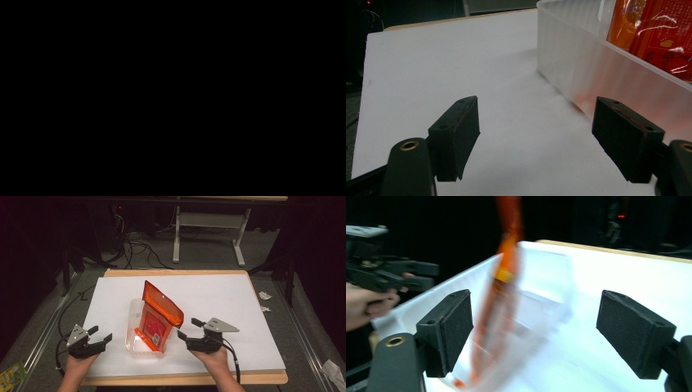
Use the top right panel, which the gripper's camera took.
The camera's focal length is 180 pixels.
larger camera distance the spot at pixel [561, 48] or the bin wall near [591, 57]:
the spot at pixel [561, 48]
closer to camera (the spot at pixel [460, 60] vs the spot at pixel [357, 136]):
the spot at pixel [357, 136]
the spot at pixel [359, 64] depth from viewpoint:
1.09 metres
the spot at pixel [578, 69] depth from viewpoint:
0.19 metres
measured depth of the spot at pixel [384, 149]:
0.17 metres
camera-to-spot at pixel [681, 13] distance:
0.18 metres
